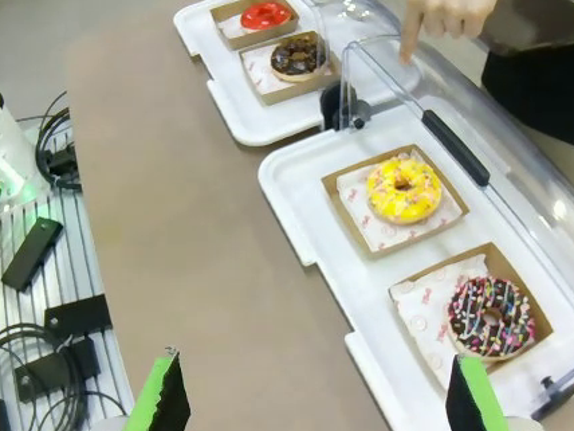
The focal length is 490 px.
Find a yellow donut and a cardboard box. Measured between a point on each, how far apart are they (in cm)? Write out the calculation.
Yellow donut: at (405, 188), depth ≈ 60.1 cm
Cardboard box: at (330, 181), depth ≈ 62.8 cm
Difference across the image ≈ 9.4 cm
Depth difference = 62.8 - 60.1 = 2.7 cm
Total distance = √(difference across the image² + depth difference²) = √(9.4² + 2.7²) = 9.8 cm
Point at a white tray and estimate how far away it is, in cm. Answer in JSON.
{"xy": [405, 387], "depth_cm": 48.0}
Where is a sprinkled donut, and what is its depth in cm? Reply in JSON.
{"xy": [491, 320], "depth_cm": 48.1}
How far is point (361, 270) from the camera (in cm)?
56.4
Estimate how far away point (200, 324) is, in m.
0.556
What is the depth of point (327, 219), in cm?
60.9
